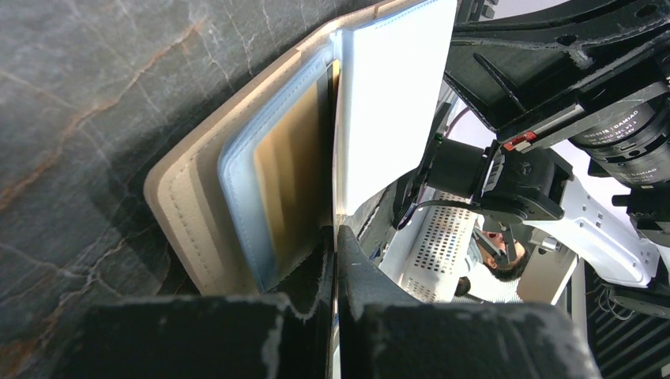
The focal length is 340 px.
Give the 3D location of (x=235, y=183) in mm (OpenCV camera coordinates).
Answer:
(-23, -2, 75)

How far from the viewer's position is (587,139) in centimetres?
22.5

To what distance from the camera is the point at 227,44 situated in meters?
0.08

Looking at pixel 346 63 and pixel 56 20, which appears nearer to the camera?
pixel 56 20

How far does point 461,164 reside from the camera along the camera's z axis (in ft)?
1.25

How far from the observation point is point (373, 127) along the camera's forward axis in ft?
0.50

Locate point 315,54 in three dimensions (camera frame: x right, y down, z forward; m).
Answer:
(-0.008, -0.042, 0.104)

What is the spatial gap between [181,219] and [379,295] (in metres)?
0.05

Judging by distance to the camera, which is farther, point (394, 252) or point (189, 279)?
point (394, 252)

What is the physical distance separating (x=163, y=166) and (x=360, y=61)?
0.08m

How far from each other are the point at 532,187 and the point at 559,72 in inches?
6.69

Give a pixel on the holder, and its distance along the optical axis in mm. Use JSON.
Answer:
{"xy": [190, 205], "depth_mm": 71}

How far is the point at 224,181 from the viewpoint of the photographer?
7.2 centimetres

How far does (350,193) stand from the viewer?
0.16 metres

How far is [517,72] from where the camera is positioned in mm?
208

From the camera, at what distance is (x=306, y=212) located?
0.12 meters

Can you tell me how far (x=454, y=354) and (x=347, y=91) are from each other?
10.7 cm

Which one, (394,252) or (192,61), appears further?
(394,252)
